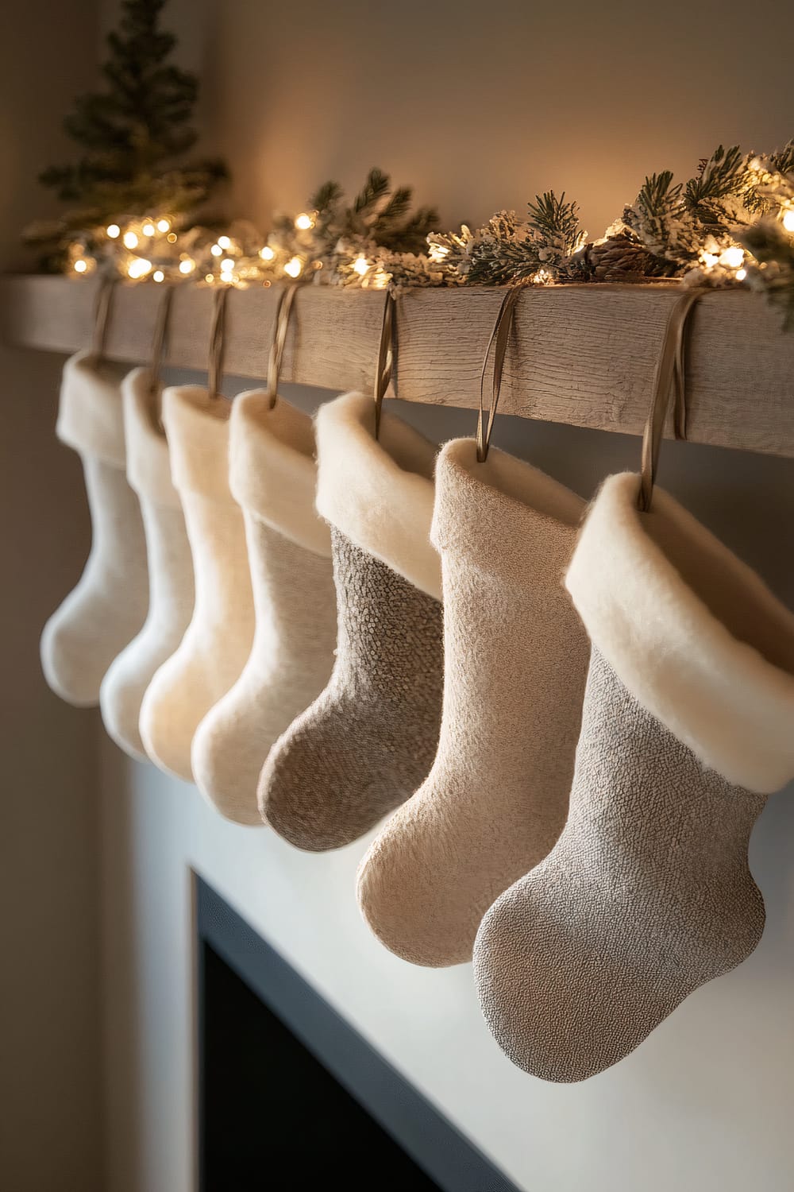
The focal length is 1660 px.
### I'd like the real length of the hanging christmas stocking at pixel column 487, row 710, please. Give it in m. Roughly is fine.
0.4 m.

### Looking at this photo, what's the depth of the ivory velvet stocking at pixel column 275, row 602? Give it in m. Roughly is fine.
1.6 m.

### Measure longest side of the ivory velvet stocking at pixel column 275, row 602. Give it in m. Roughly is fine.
0.4 m.

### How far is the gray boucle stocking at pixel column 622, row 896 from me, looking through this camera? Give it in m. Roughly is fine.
1.2 m.

